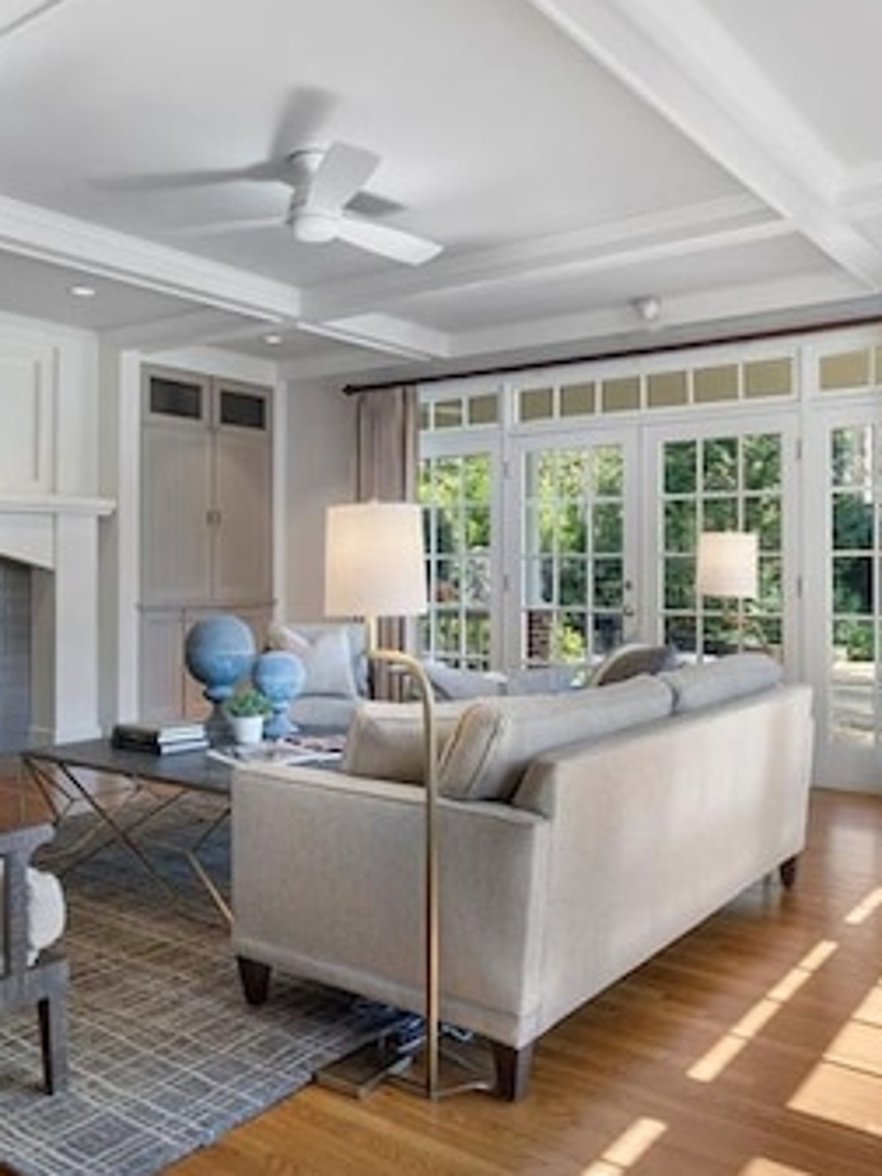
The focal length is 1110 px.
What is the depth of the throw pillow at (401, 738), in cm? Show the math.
Endpoints: (344, 743), (449, 743)
True size ~ 25.6 cm
Size in pixels = 449 - 344 = 105 px
Distance from the camera = focal length * true size / size in pixels = 1110 * 25.6 / 105 = 270.6 cm
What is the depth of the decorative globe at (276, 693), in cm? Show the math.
Endpoints: (278, 648), (278, 738)
True size ~ 33.4 cm
Size in pixels = 738 - 648 = 90 px
Distance from the camera = focal length * true size / size in pixels = 1110 * 33.4 / 90 = 411.9 cm
